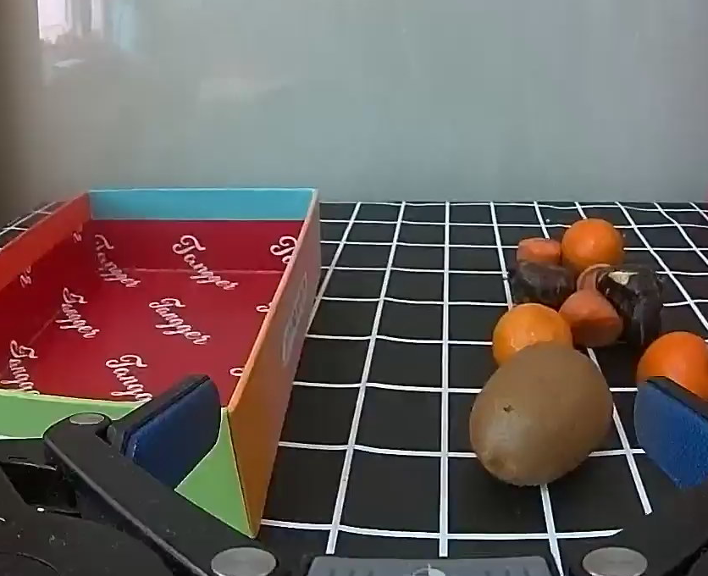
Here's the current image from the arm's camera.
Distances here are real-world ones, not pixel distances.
Kindly provide the distance between point (383, 254) and point (650, 290). Write numbers in words.
Twenty centimetres.

Next: point (554, 385) or point (76, 283), which is closer to the camera?
Point (554, 385).

Report the depth value at point (650, 290). Write numbers in words.
Thirty-one centimetres.

hey which is further back, point (383, 254) or point (290, 58)
Point (290, 58).

Is point (345, 35) or point (341, 271) the nearer one?
Point (341, 271).

How much is the distance from point (290, 58) to point (76, 283)? Write numbers in words.
Thirty centimetres.

